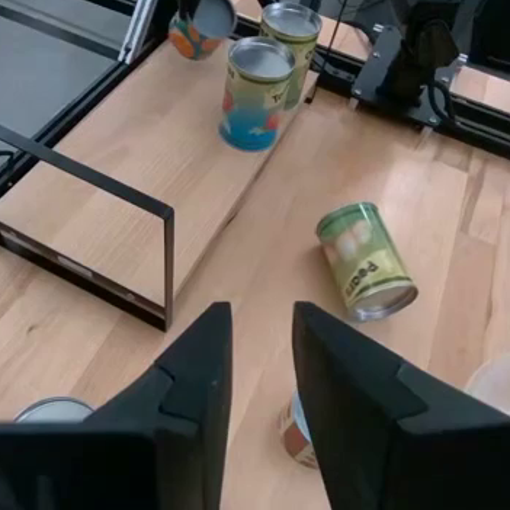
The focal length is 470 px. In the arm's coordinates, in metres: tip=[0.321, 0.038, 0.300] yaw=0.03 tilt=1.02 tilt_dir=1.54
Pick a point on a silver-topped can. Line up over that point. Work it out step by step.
Silver-topped can: pixel (259, 57)
Where the gripper would land: below the image
Offset right in the image: about 0.042 m
Offset up in the image: about 0.376 m
Image right, in the arm's axes = (cos(yaw), sin(yaw)) = (cos(0.03), sin(0.03)) = (1.000, 0.030)
Image up, in the arm's axes = (-sin(yaw), cos(yaw)) = (-0.030, 1.000)
Move = offset right * image right + offset up * image up = 0.042 * (1.000, 0.030) + 0.376 * (-0.030, 1.000) = (0.031, 0.377) m
Goal = tip + move = (0.321, 0.038) + (0.031, 0.377) = (0.352, 0.415) m
Length of the move = sqrt(0.031^2 + 0.377^2) = 0.378 m
Lined up before moving (within 0.02 m)? 0.378 >= 0.02, so no
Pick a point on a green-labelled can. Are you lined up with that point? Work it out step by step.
Green-labelled can: pixel (378, 291)
Where the gripper would land: below the image
Offset right in the image: about 0.155 m
Offset up in the image: about 0.170 m
Image right, in the arm's axes = (cos(yaw), sin(yaw)) = (cos(0.03), sin(0.03)) = (1.000, 0.030)
Image up, in the arm's axes = (-sin(yaw), cos(yaw)) = (-0.030, 1.000)
Move = offset right * image right + offset up * image up = 0.155 * (1.000, 0.030) + 0.170 * (-0.030, 1.000) = (0.150, 0.175) m
Goal = tip + move = (0.321, 0.038) + (0.150, 0.175) = (0.471, 0.213) m
Length of the move = sqrt(0.150^2 + 0.175^2) = 0.230 m
Lined up (within 0.02 m)? 0.230 >= 0.02, so no
